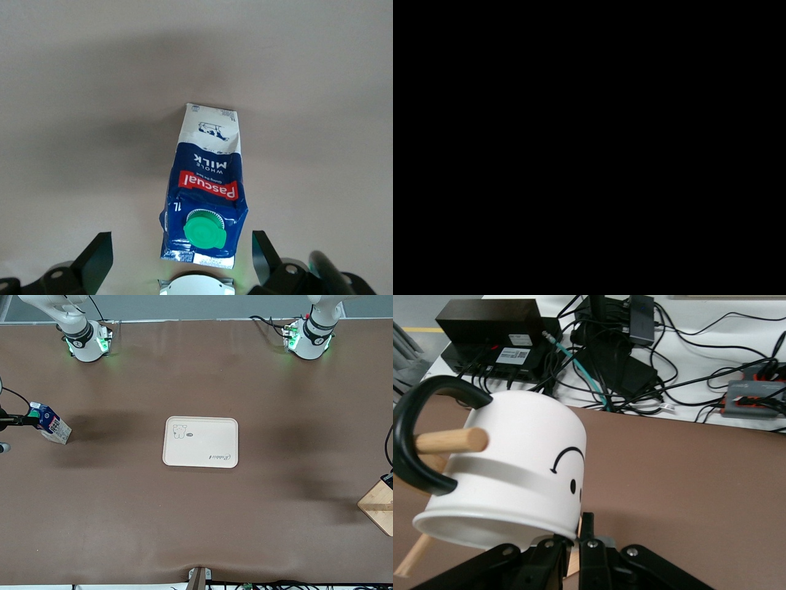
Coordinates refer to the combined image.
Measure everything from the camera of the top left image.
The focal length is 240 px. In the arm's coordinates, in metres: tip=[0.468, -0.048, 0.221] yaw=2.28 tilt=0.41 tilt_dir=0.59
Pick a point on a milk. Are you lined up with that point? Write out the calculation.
Milk: at (206, 197)
Spot straight below the gripper: (187, 194)
Error right in the picture ≈ 0.017 m
Error up in the picture ≈ -0.004 m
Picture right, in the arm's axes = (cos(yaw), sin(yaw)) = (cos(2.28), sin(2.28)) = (-0.651, 0.759)
Picture up, in the arm's axes = (-sin(yaw), cos(yaw)) = (-0.759, -0.651)
Move = error right × picture right + error up × picture up = 0.017 × (-0.651, 0.759) + (-0.004) × (-0.759, -0.651) = (-0.008, 0.016) m
Target = tip + move = (0.468, -0.048) + (-0.008, 0.016) = (0.460, -0.032) m
Length of the move = √((-0.008)² + 0.016²) = 0.018 m
Lined up (within 0.02 m)? 0.018 < 0.02, so yes
